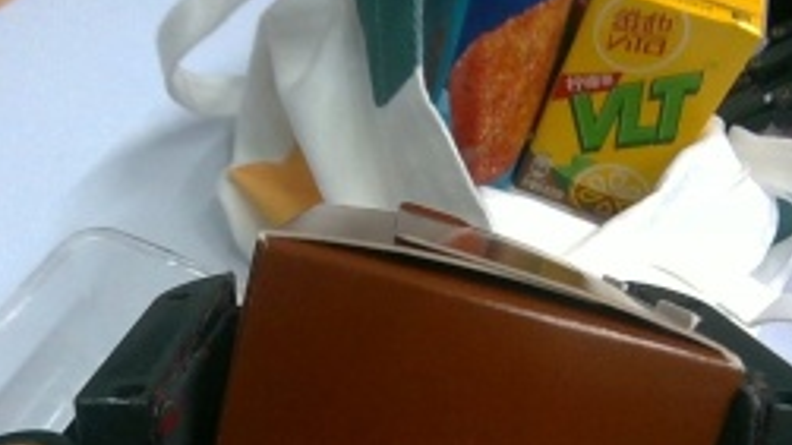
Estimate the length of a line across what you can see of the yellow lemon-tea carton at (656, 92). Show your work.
Actual span ≈ 6.2 cm
Opposite edges: (566, 59), (711, 113)
Apparent span = √((711 - 566)² + (113 - 59)²) = 155 px
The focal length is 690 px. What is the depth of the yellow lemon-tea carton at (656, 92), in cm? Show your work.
Depth = focal length · actual span / apparent span = 690 · 6.2 / 155 = 27.6 cm
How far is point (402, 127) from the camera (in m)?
0.190
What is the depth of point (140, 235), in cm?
29.5
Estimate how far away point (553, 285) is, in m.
0.080
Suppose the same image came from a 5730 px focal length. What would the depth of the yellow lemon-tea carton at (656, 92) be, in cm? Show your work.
Depth = focal length · actual span / apparent span = 5730 · 6.2 / 155 = 229.2 cm
